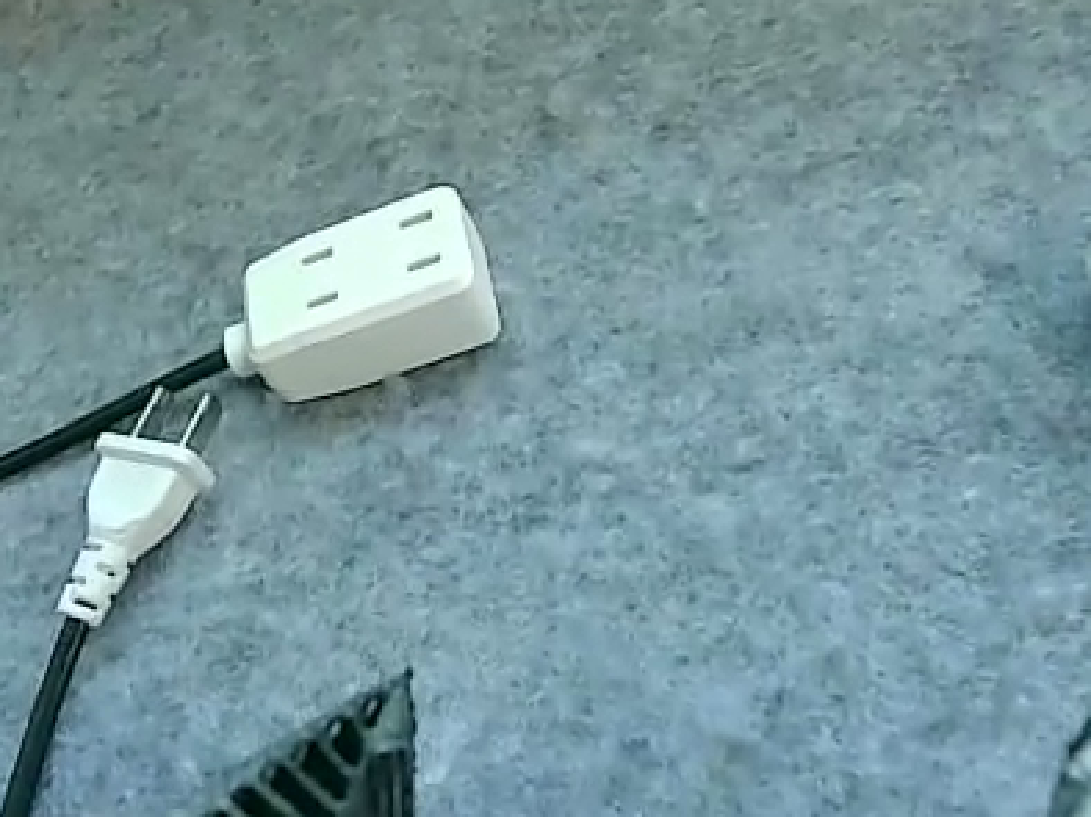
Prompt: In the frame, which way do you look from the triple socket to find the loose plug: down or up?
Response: down

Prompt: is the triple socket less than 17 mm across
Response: no

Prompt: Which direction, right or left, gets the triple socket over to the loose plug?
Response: left

